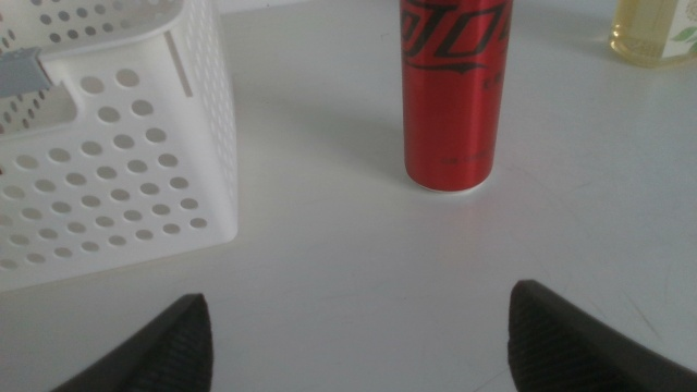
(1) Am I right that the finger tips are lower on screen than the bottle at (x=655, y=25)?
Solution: Yes.
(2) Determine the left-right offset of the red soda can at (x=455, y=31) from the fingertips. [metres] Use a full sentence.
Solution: Relative to the jaws, the side-to-side position of the red soda can is 0.044 m right.
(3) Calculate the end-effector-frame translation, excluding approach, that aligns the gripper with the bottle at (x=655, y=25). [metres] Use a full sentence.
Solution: Aligning the claw with the bottle at (x=655, y=25) in the tool frame takes 0.227 m right and 0.052 m up.
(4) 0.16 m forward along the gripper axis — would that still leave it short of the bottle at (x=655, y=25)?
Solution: Yes
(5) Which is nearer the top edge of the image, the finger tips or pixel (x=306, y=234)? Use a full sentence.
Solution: Pixel (x=306, y=234) is nearer the top of the image than the finger tips.
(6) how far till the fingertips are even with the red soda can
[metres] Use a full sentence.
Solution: The along-axis distance from the fingertips to the red soda can works out to 0.134 m.
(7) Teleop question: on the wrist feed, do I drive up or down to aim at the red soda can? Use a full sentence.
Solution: Per the wrist feed, pointing the jaws at the red soda can needs a move up.
